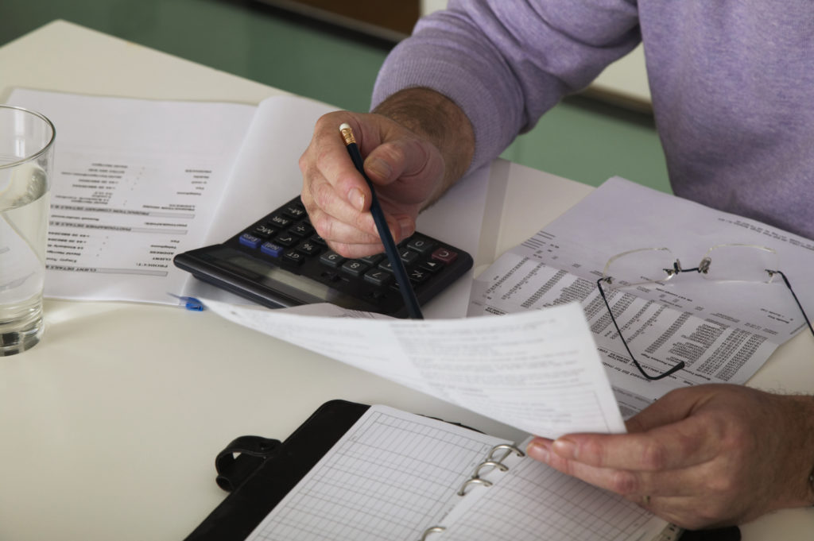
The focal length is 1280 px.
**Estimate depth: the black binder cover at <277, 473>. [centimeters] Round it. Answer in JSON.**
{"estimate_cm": 82}

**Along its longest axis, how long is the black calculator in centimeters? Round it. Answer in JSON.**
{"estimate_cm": 23}

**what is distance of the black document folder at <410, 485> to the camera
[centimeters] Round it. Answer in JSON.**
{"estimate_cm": 81}

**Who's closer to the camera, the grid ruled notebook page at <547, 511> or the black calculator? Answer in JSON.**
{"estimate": "grid ruled notebook page"}

